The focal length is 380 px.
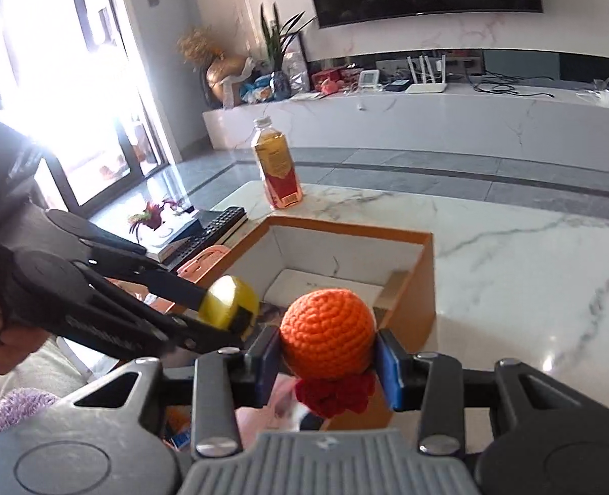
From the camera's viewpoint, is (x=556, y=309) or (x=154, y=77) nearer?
(x=556, y=309)

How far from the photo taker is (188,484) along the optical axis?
44mm

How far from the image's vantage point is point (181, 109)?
2.69 m

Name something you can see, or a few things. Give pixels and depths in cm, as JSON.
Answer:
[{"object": "tape measure", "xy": [230, 301], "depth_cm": 24.3}, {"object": "box", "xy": [416, 270], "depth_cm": 33.3}, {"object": "orange crocheted ball toy", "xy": [329, 334], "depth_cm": 13.0}]

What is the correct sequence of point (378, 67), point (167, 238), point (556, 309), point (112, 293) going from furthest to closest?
point (378, 67) > point (167, 238) > point (556, 309) > point (112, 293)

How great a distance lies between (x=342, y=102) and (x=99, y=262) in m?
1.93

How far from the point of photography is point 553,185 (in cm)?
130.7

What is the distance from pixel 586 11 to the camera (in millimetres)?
1102

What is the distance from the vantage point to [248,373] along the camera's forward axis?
10.5 cm

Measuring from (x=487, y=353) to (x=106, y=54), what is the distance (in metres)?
3.01

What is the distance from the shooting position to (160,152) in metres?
2.83

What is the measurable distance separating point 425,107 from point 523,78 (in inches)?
22.40

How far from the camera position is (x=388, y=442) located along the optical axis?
0.177 feet

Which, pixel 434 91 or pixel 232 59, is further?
pixel 232 59

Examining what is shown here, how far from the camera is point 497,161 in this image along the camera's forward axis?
1.57 meters

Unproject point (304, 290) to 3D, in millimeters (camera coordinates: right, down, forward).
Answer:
(0, 54, 478)

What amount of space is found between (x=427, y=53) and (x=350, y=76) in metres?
0.51

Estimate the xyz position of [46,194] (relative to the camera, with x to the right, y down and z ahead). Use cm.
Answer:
(-176.1, -35.2, 212.3)
